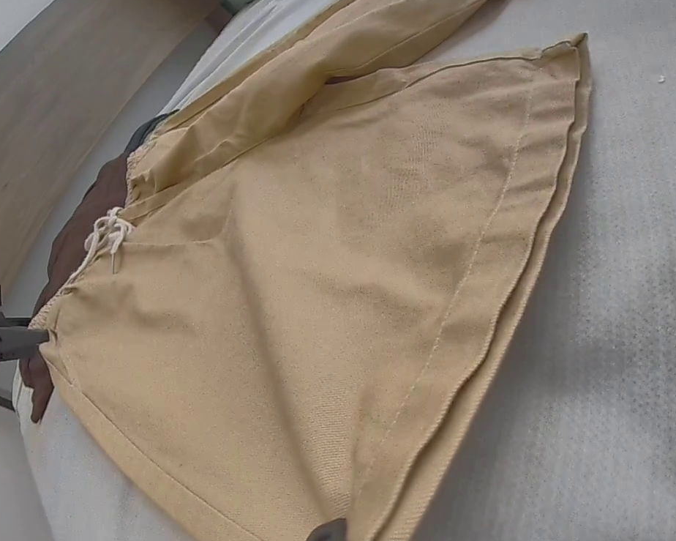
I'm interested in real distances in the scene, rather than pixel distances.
<question>What is the direct line distance between point (32, 107) and point (242, 502)?</question>
<answer>The segment joining point (32, 107) and point (242, 502) has a length of 118.0 cm.</answer>
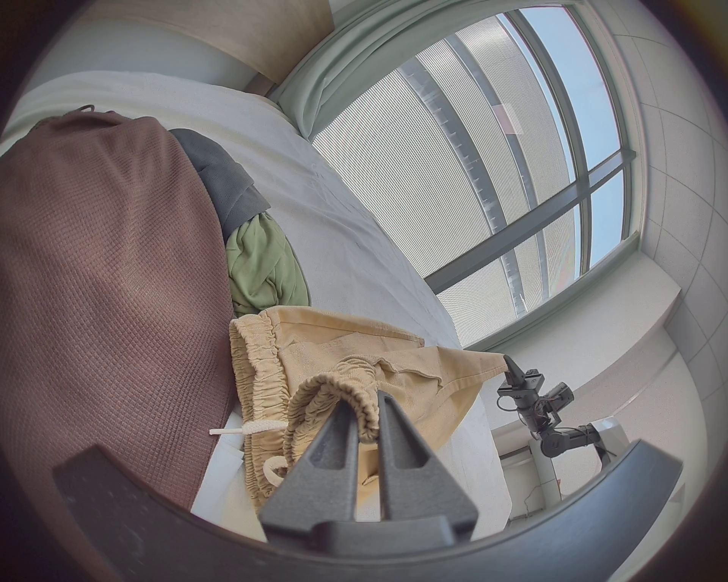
<question>What is the direct line distance between point (469, 341) and point (503, 158)?</question>
<answer>The segment joining point (469, 341) and point (503, 158) has a length of 167.4 cm.</answer>
